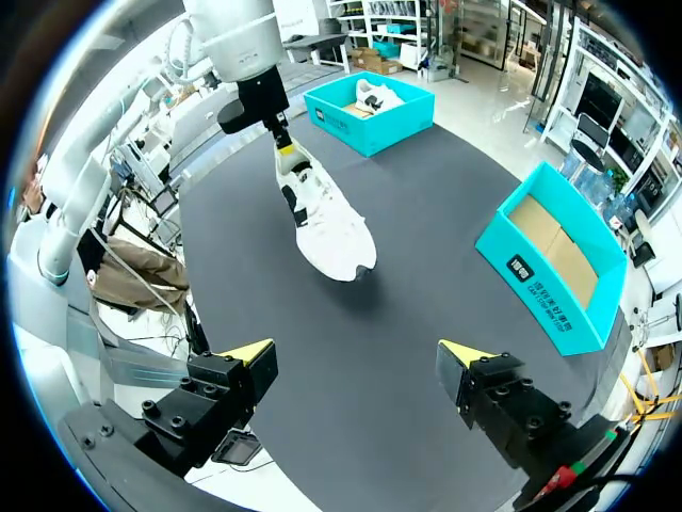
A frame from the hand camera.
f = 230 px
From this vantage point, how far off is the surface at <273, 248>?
Roughly 0.535 meters.

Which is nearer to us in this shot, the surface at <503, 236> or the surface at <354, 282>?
It's the surface at <503, 236>.

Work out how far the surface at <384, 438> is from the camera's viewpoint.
About 0.333 meters.

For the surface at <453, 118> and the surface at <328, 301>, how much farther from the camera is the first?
Looks like 1.407 meters.

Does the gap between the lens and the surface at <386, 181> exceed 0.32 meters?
Yep

